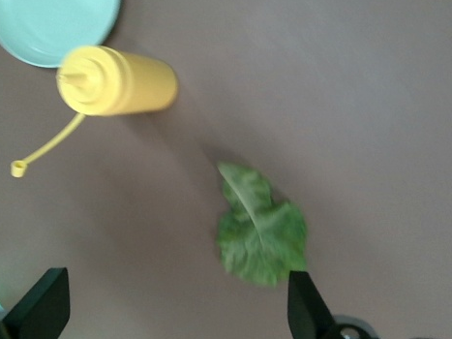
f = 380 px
If the lettuce leaf were pushed directly away from the yellow bottle at (120, 82), would it move to the right or left in the image?
Answer:
right
To help a person at the camera spot the yellow bottle at (120, 82), should I tell them it's right or left of the lettuce leaf?
Answer:
left
If a banner gradually covered the image from the bottom up, which of the yellow bottle at (120, 82) or the lettuce leaf would be hidden first?
Answer:
the lettuce leaf
